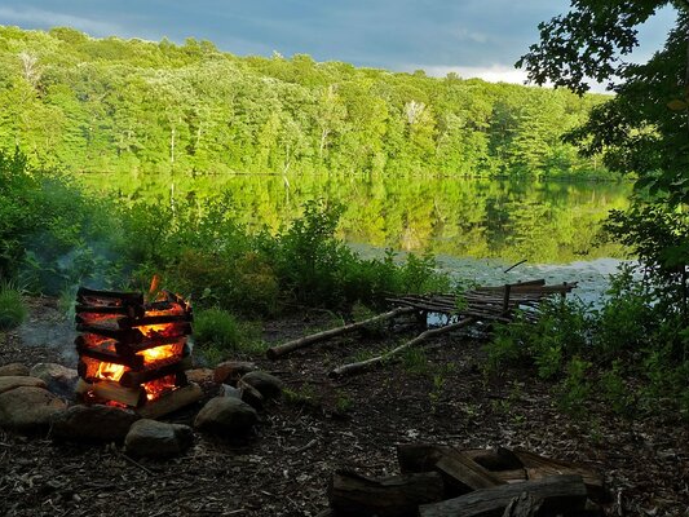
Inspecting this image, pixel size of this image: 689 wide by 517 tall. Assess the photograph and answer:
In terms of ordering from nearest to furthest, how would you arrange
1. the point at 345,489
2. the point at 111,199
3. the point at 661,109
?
the point at 345,489 < the point at 661,109 < the point at 111,199

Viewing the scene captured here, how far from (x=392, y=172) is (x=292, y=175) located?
1434 cm

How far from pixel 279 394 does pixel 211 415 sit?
3.15 ft

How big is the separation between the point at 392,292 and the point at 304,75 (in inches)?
2794

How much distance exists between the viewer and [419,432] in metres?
4.89

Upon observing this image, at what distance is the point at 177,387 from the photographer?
16.5 feet

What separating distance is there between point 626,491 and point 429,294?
22.2ft

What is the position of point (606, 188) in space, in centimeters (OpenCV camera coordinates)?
(2570, -690, 5589)

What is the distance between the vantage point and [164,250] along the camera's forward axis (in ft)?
36.4

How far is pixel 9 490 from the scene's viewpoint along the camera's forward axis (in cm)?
364

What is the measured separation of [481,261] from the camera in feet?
59.6

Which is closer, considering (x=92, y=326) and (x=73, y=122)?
(x=92, y=326)

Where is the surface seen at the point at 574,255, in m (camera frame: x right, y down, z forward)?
(7.75, -0.11, 19.21)

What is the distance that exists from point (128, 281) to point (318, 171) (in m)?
57.0

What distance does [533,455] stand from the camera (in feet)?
12.0

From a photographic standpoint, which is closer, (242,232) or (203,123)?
(242,232)

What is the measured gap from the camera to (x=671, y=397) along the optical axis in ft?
16.7

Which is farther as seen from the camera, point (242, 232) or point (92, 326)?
point (242, 232)

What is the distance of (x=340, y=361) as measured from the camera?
712 cm

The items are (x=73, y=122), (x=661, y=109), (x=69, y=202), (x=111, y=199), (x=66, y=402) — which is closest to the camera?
(x=66, y=402)

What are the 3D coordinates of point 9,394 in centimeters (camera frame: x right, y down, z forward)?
(-272, 111, 459)

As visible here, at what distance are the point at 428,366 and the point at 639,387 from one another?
2.25 m

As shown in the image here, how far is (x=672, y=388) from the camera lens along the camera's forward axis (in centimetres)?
523
